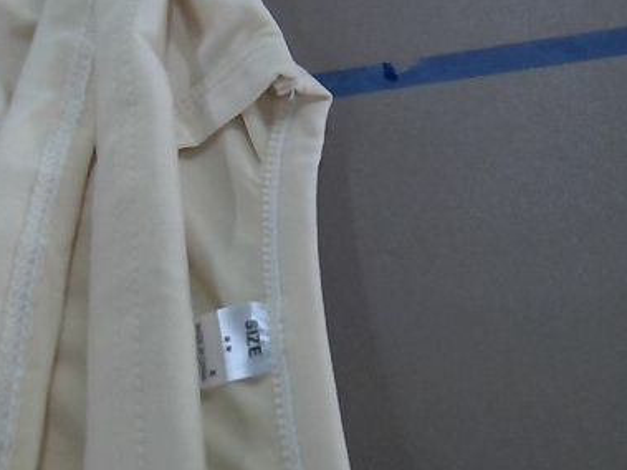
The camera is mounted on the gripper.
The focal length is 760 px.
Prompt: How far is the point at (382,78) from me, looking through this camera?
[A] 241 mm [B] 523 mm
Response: A

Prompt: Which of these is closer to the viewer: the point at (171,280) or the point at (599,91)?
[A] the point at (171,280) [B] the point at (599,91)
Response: A

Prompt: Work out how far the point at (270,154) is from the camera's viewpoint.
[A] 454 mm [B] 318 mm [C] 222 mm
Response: C

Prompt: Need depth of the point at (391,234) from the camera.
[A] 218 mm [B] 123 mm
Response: A

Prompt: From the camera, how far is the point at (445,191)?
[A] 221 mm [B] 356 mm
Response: A

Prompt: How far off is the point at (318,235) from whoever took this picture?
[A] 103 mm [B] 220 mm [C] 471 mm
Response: B

